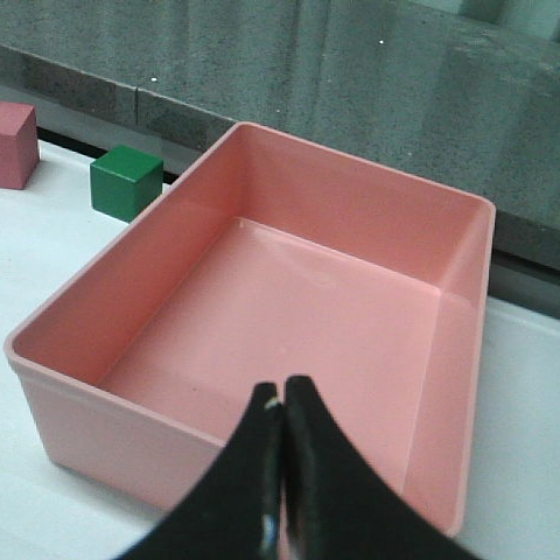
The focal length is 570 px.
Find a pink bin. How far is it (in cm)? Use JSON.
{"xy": [97, 424], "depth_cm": 29.9}
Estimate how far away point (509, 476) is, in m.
0.408
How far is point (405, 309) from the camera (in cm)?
51.8
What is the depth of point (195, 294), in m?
0.480
